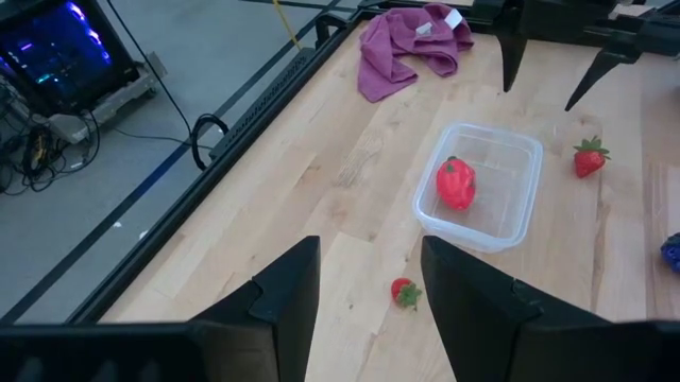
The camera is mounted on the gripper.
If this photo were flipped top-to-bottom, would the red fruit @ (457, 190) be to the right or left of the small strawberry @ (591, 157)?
left
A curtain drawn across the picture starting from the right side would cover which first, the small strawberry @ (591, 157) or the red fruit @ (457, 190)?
the small strawberry
